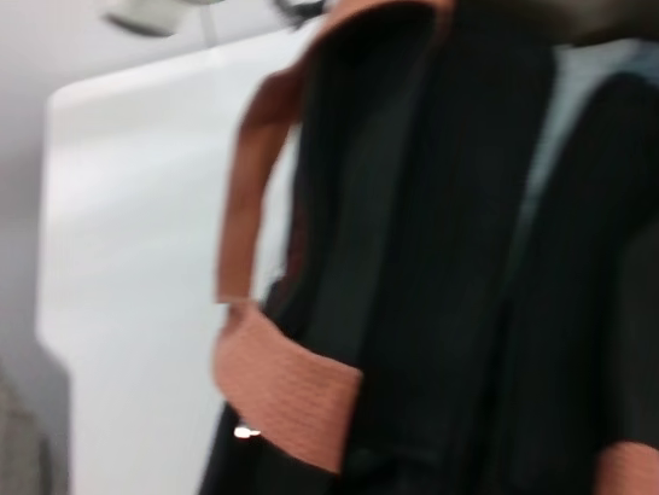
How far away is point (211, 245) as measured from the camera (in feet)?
2.065

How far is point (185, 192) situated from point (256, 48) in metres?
0.287

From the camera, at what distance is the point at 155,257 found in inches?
24.47

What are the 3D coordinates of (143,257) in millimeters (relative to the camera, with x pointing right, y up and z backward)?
(-159, -9, -623)

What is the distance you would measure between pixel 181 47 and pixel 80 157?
0.212m

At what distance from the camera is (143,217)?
669 millimetres

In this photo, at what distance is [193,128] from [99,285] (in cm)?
24.1

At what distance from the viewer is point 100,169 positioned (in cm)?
73.7

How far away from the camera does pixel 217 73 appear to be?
0.862m

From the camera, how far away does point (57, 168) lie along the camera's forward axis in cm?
75.0

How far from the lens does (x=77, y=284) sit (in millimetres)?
604

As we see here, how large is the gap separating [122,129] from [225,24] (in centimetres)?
19.9

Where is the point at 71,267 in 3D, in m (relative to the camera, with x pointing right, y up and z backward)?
(-0.219, -0.017, -0.622)

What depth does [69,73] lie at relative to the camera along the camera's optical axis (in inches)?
33.69
